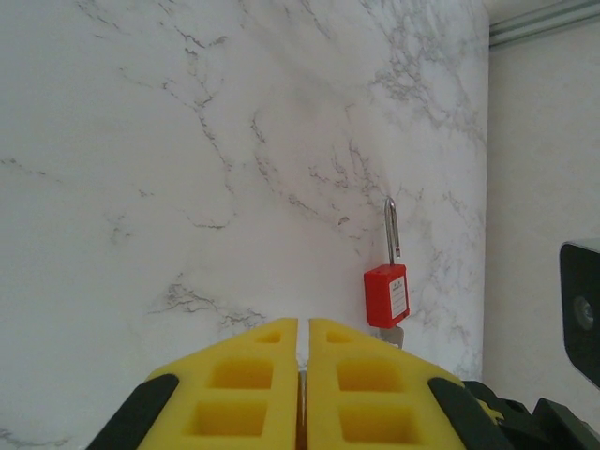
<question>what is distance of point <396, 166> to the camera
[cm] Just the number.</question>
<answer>34.9</answer>
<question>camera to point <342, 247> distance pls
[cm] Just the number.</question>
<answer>28.0</answer>
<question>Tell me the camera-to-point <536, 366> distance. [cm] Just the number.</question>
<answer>57.8</answer>
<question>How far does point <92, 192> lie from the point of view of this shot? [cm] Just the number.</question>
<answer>14.5</answer>
